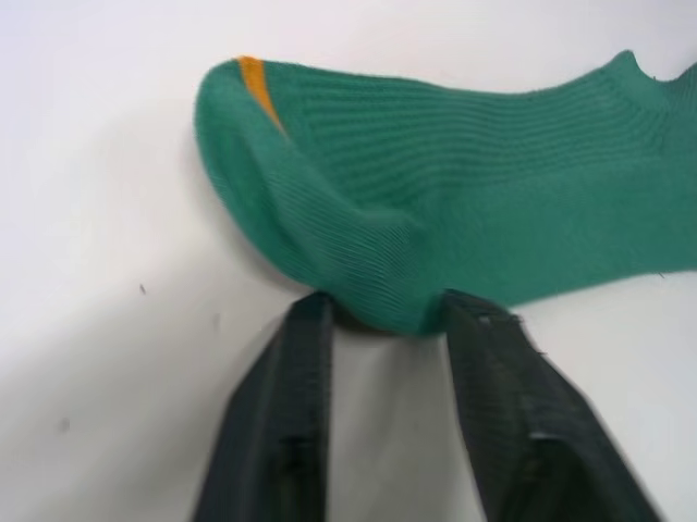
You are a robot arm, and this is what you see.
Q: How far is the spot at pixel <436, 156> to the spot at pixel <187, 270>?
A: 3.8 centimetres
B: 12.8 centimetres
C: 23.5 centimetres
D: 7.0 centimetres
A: D
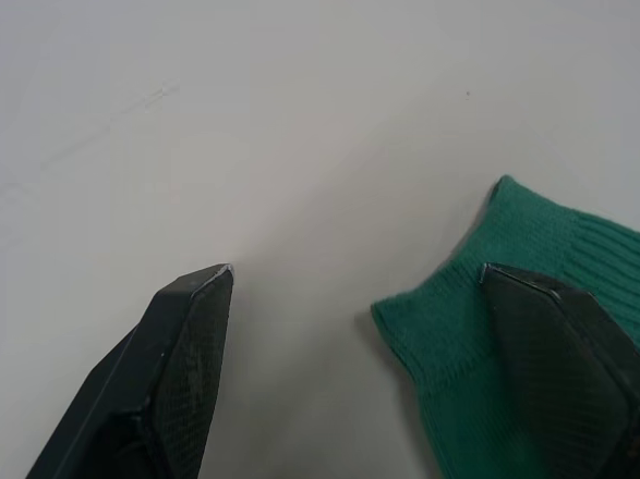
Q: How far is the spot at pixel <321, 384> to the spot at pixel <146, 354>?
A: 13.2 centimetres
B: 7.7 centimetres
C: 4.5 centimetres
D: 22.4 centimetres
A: C
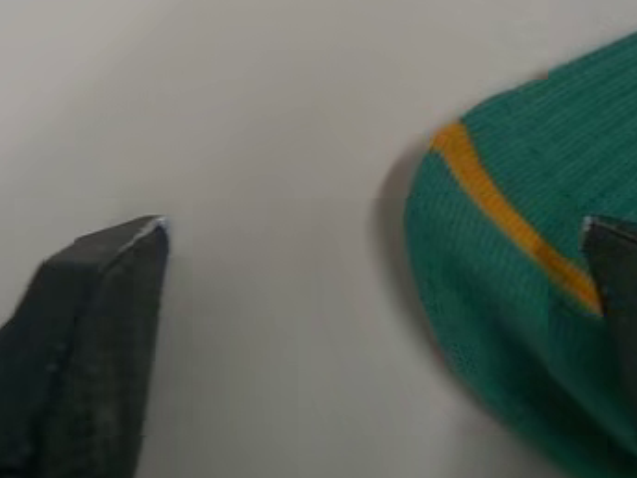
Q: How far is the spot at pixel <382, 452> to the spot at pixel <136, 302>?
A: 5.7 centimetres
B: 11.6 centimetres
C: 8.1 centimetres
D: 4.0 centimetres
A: D
